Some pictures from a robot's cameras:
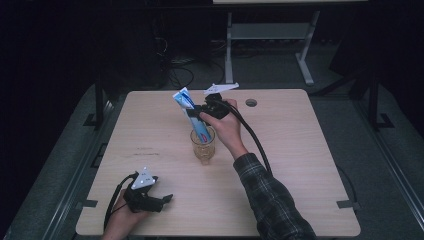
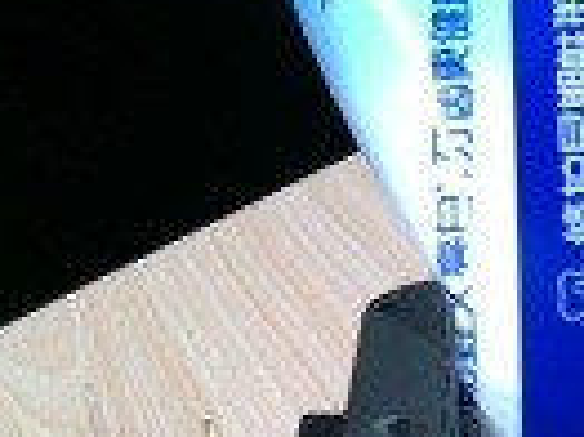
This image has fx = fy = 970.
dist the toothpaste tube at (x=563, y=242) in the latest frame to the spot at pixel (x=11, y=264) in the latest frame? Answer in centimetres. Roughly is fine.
54 cm

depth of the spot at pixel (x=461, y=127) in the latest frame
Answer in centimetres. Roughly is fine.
8 cm

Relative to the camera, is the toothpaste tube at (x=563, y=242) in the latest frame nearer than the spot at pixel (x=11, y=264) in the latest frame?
yes

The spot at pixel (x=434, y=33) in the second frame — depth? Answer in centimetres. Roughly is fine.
8 cm

